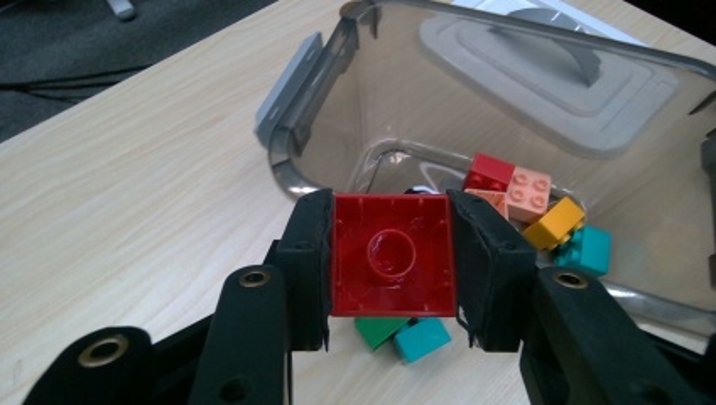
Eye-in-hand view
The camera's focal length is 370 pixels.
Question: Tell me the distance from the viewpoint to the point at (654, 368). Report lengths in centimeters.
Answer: about 5.0 centimeters

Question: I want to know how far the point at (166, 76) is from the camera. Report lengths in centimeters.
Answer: about 38.9 centimeters

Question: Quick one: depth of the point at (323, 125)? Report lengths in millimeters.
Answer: about 234 millimeters

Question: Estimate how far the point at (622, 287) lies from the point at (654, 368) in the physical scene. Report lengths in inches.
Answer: about 4.9 inches

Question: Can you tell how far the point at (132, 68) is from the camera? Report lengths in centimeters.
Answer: about 129.5 centimeters

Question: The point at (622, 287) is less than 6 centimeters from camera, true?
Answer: no

